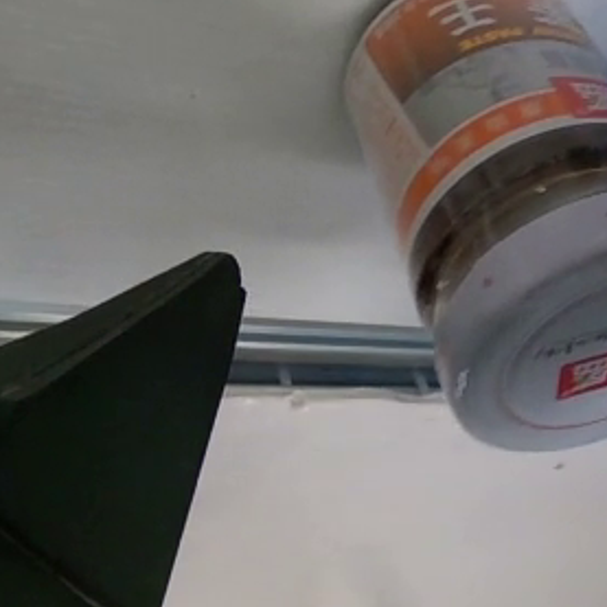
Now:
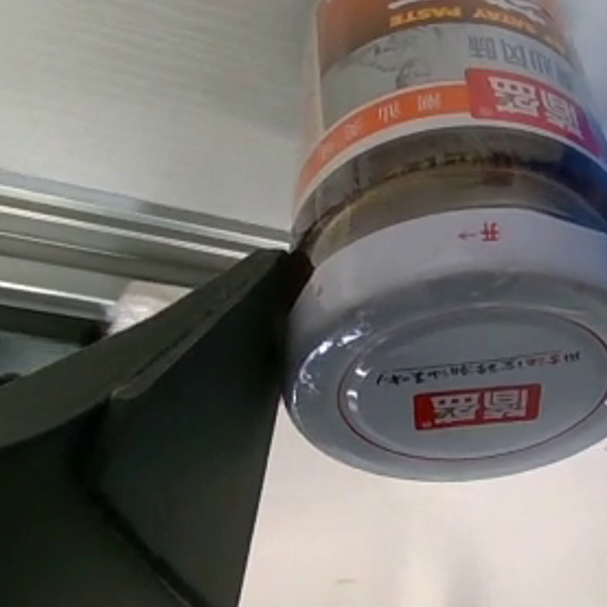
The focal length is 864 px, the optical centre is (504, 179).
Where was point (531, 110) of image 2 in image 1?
moved
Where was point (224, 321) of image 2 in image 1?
on the gripper
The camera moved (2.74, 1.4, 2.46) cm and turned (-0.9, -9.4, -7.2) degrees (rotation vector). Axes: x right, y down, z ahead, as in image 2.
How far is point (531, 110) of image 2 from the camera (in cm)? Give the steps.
Match in image 1: it moved, so can't triangulate
Depth ~ 14.3 cm
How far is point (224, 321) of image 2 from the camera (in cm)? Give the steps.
Match in image 1: it moves with the camera, so can't triangulate
Depth ~ 11.2 cm
